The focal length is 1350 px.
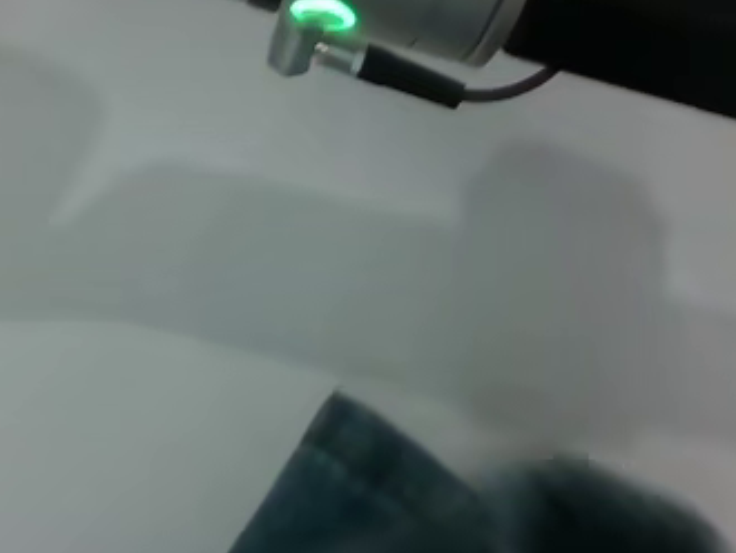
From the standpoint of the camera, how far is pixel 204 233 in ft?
1.30

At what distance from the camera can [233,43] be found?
0.43 metres

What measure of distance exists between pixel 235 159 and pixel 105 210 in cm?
4.4

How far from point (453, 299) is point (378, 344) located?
0.03 meters

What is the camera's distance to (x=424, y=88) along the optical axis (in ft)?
0.95

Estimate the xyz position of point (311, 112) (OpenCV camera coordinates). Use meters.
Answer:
(-0.018, -0.052, 0.426)

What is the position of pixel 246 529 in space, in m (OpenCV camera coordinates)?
(-0.030, 0.063, 0.333)

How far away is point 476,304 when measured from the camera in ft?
1.33

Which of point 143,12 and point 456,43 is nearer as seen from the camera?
point 456,43

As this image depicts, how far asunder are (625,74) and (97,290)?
7.47 inches

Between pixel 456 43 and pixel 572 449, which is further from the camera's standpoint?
pixel 572 449

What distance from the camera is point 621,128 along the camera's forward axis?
0.45 m

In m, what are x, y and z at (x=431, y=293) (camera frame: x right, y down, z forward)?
(0.019, 0.005, 0.404)

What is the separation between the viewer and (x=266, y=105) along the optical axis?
42.3 cm

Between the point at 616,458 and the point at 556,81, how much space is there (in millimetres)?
132

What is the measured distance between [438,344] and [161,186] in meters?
0.10

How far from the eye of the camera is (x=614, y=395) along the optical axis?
400mm

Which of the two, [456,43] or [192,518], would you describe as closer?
[456,43]

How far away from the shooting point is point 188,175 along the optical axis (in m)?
0.41

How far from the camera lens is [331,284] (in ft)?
1.31

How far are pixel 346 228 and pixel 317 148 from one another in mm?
30
